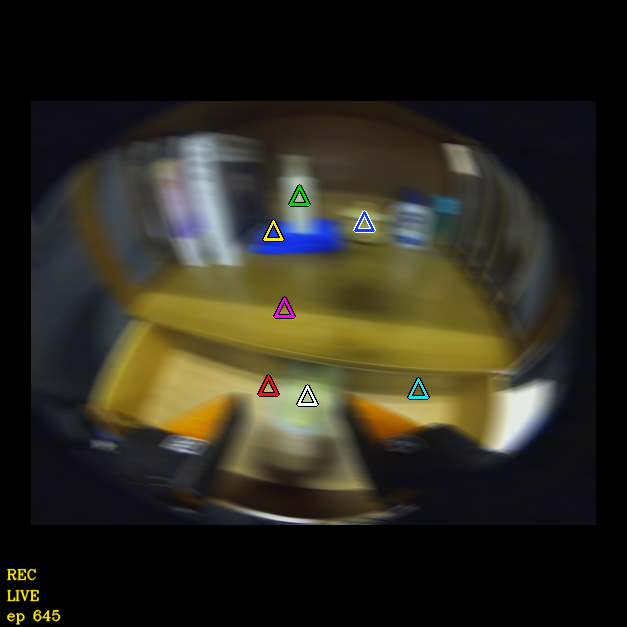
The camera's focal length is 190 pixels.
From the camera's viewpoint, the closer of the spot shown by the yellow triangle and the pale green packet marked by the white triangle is the pale green packet marked by the white triangle.
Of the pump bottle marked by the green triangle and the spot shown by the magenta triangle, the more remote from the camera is the pump bottle marked by the green triangle.
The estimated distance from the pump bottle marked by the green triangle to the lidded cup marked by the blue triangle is 11.7 cm.
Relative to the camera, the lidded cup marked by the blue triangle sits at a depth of 26.7 cm.
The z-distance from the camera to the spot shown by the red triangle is 25.6 cm.
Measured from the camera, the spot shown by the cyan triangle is 23.6 cm away.
